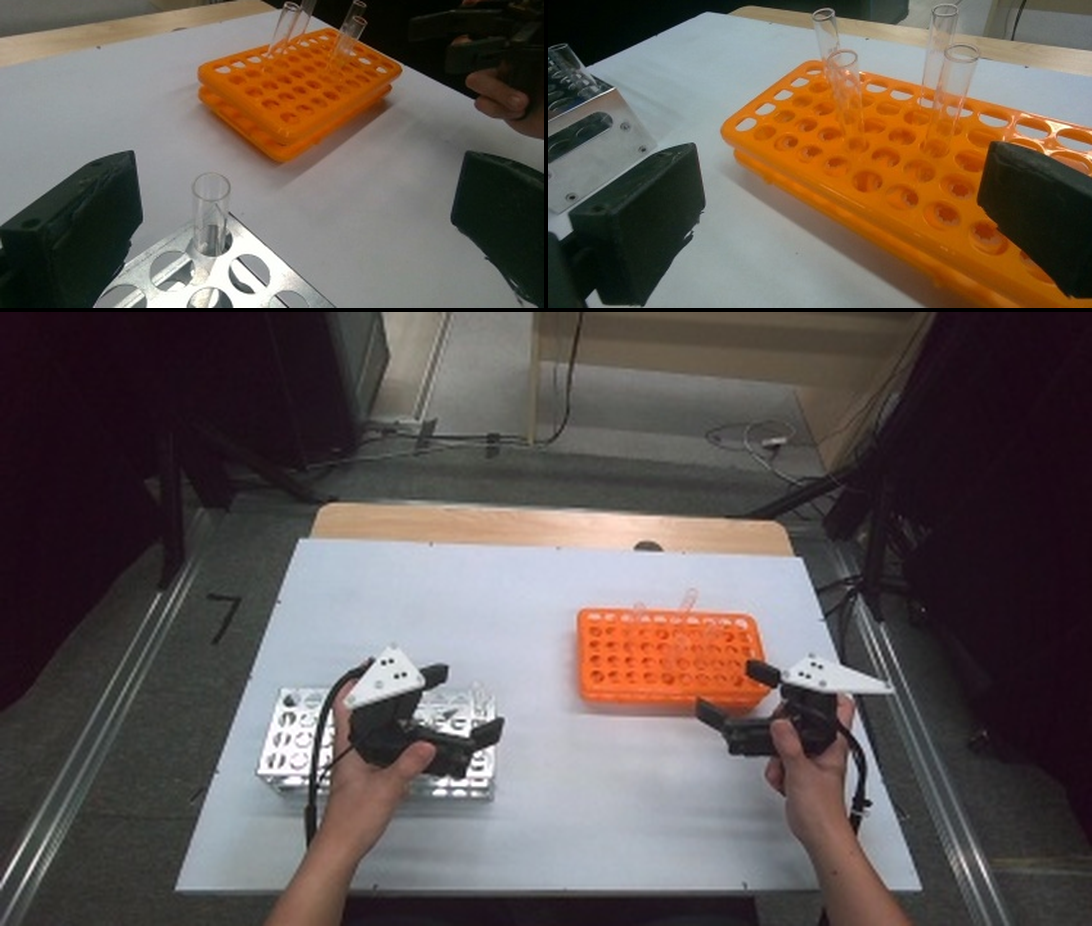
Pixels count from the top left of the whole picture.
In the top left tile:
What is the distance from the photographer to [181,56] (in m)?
0.405

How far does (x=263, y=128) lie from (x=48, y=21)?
1918 millimetres

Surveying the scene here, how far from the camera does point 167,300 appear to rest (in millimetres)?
125

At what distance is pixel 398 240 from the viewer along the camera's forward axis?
27.0 cm

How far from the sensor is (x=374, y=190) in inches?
12.07

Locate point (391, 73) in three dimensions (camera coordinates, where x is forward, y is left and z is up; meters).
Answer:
(0.391, -0.146, 0.098)

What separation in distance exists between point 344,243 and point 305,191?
0.056m

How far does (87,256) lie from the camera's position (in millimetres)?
64

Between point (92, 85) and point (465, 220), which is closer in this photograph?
point (465, 220)

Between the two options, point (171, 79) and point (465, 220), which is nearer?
point (465, 220)

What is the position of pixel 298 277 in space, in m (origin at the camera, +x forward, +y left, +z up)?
(0.146, -0.012, -0.057)

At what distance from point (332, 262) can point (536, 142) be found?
0.385 metres

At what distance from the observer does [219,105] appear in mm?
311

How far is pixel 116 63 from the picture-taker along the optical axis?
1.190 ft

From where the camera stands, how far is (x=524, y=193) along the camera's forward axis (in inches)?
2.94

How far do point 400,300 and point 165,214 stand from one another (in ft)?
0.605

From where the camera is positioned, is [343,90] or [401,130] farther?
[401,130]
